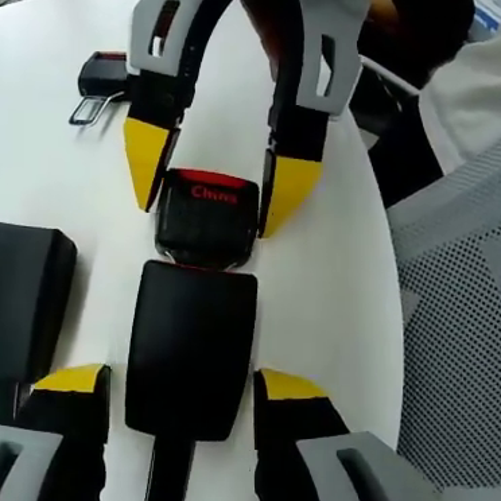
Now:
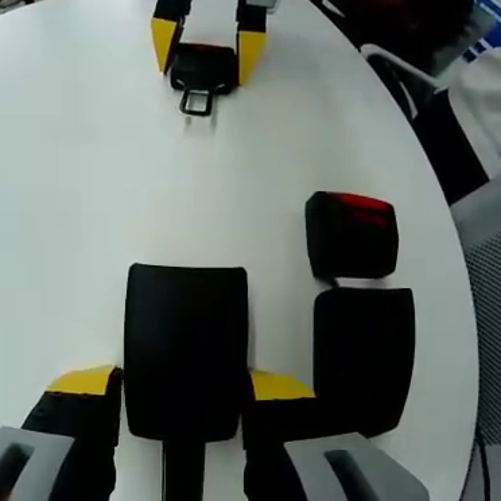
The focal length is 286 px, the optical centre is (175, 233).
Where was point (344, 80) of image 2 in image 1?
hidden
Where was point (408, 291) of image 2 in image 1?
[245, 281]
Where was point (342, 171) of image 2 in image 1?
[238, 159]
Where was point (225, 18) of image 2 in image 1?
hidden
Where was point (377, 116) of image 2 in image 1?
hidden
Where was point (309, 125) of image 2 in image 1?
[216, 115]
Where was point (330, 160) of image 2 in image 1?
[226, 148]
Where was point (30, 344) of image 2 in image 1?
out of view
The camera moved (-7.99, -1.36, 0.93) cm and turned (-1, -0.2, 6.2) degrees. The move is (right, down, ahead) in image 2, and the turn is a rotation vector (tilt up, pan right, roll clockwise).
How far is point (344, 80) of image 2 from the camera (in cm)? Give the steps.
In image 1: hidden, so can't triangulate
Depth by eye: about 22.3 cm
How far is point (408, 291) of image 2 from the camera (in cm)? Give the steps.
In image 1: (245, 281)
Lens distortion: too large to triangulate
Depth by eye: about 9.9 cm
